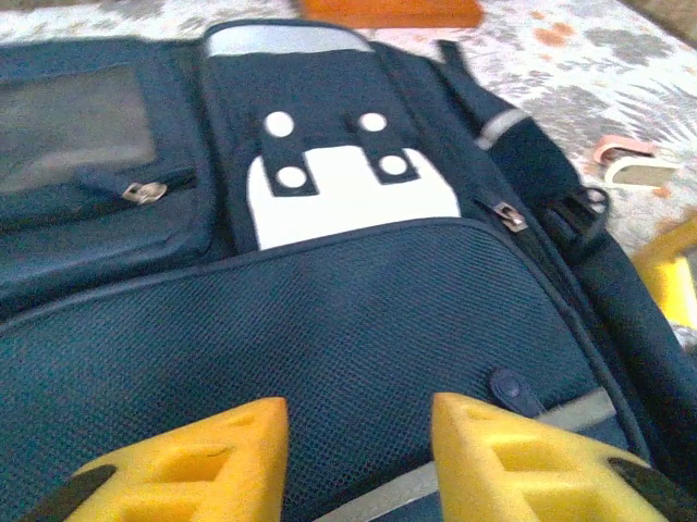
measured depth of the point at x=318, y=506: 0.134 m
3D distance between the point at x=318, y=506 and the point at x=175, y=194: 0.150 m
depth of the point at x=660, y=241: 0.215 m
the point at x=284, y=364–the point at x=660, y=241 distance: 0.197 m
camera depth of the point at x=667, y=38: 0.571 m
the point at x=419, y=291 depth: 0.184 m
